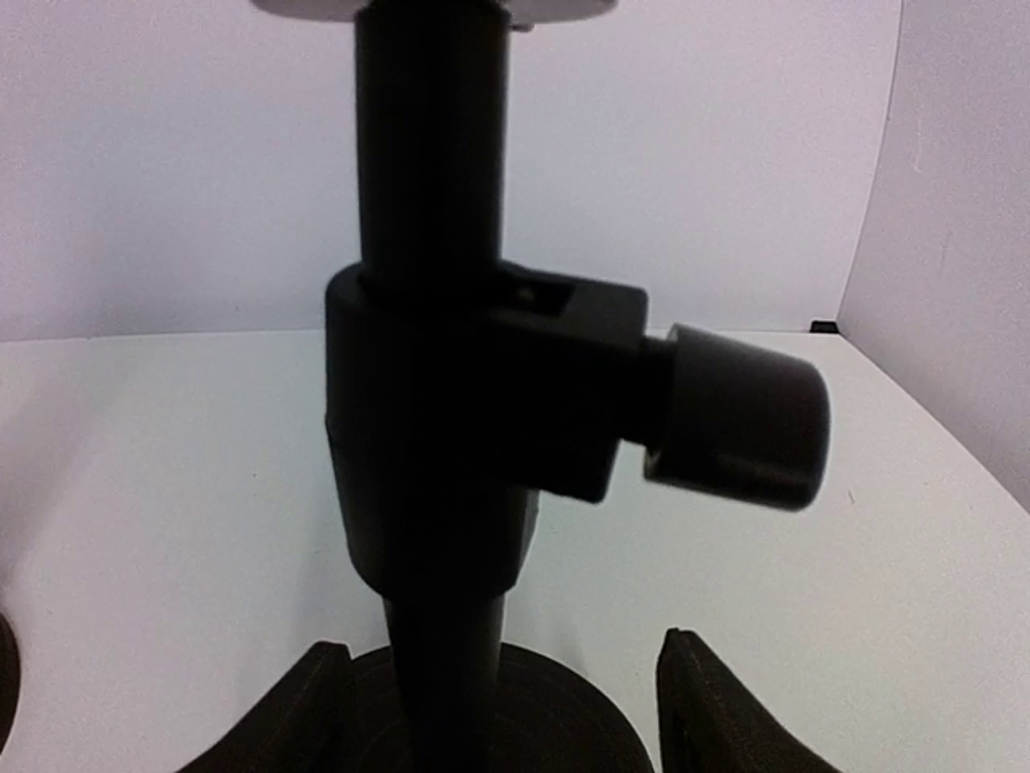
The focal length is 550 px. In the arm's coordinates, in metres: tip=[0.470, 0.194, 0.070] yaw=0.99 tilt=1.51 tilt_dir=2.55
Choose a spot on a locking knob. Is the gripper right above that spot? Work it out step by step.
Locking knob: pixel (741, 416)
Where the gripper would land: (492, 767)
Gap right in the image: about 0.015 m
Gap up in the image: about -0.023 m (as if seen from straight overhead; perspective puts the point's pixel above the landing spot)
Image right, in the arm's axes = (cos(yaw), sin(yaw)) = (cos(0.99), sin(0.99)) = (0.549, 0.836)
Image up, in the arm's axes = (-sin(yaw), cos(yaw)) = (-0.836, 0.549)
Move = gap right * image right + gap up * image up = 0.015 * (0.549, 0.836) + (-0.023) * (-0.836, 0.549) = (0.027, 0.000) m
Target = tip + move = (0.470, 0.194) + (0.027, 0.000) = (0.497, 0.194) m
Length of the move = sqrt(0.027^2 + 0.000^2) = 0.027 m
Lined up (within 0.02 m)? 0.027 >= 0.02, so no
